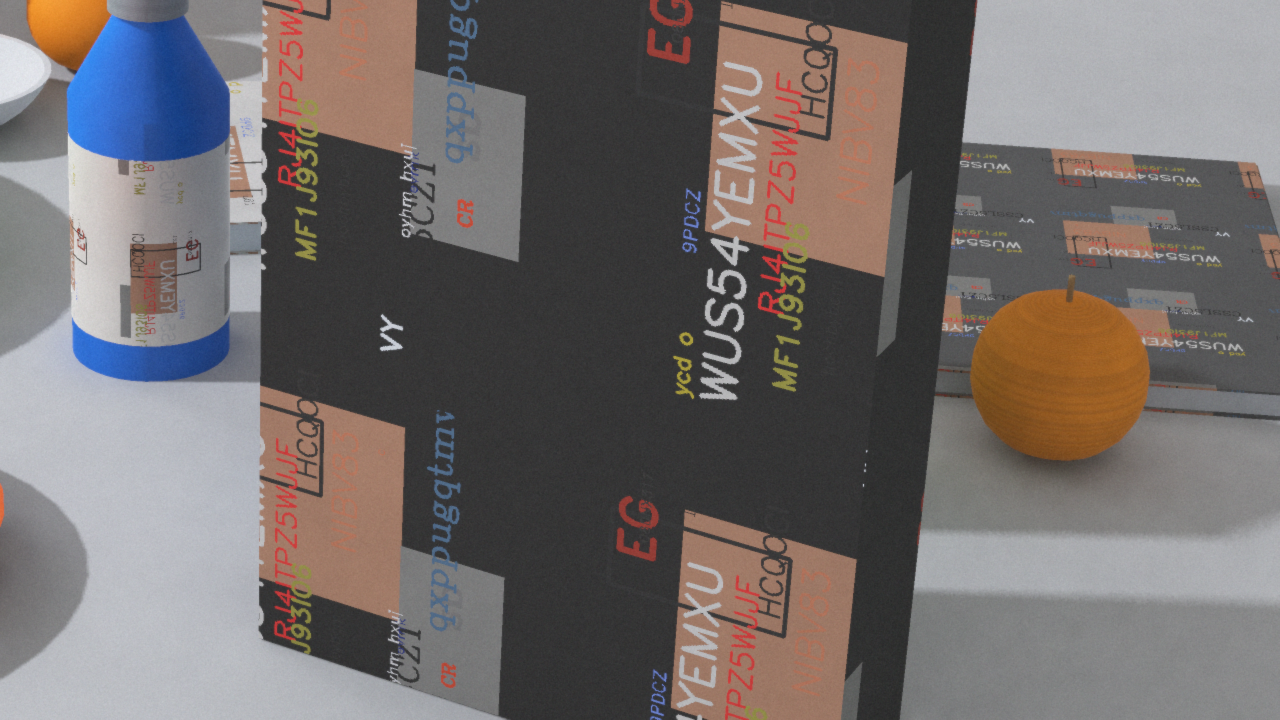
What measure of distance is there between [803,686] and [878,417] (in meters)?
0.094

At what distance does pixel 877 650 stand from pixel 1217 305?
0.381 metres

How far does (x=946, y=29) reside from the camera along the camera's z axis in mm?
939

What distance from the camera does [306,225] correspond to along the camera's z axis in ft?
3.380

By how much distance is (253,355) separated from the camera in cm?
129.1

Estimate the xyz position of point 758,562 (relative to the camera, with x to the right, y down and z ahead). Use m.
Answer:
(0.036, 0.061, 1.002)

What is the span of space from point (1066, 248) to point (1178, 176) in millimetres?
102

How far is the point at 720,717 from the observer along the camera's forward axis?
1031 mm

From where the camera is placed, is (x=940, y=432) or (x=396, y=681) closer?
(x=396, y=681)

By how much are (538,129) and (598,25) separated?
0.133ft

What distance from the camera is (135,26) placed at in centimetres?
122.0

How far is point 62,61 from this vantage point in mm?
1522

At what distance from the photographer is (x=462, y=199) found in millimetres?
1000

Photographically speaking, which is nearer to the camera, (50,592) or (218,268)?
(50,592)

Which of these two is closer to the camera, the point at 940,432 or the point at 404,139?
the point at 404,139

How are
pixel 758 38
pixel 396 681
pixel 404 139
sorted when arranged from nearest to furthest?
pixel 758 38 → pixel 404 139 → pixel 396 681

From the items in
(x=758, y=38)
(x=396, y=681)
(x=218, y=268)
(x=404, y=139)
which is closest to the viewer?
(x=758, y=38)

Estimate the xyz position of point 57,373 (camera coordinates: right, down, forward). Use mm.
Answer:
(-221, 5, 1268)

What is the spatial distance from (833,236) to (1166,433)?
14.42 inches

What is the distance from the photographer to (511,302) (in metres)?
1.006

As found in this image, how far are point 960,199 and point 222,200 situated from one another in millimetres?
346

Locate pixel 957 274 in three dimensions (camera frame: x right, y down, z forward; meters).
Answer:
(0.130, -0.035, 1.366)

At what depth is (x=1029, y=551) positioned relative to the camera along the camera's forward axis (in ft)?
3.898
